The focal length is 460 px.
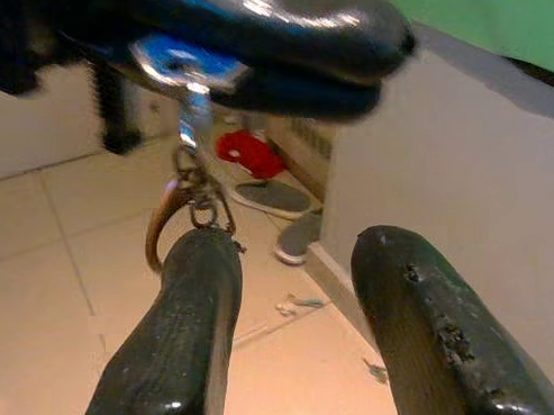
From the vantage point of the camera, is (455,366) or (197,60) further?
(197,60)

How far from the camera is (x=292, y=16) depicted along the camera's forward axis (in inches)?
3.49

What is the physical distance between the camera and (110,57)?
0.320ft

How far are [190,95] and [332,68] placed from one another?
1.17 inches

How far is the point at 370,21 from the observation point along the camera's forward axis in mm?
90

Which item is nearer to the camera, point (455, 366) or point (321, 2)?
point (455, 366)

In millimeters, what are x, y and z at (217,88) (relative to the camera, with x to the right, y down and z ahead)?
(-13, -25, 96)

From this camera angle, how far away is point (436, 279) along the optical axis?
0.075m

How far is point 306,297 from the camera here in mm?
1054

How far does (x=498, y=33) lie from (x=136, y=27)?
561mm

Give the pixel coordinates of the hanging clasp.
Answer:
(169, 214)

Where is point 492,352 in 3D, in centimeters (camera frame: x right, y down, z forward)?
(2.9, 2.0, 6.1)

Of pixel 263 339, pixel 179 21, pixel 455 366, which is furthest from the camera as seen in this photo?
pixel 263 339

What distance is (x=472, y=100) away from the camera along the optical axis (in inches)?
24.25

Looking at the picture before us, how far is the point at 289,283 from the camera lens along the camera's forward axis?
3.567ft

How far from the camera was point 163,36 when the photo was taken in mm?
93

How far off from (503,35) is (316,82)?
53.9 centimetres

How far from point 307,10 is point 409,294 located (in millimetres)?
57
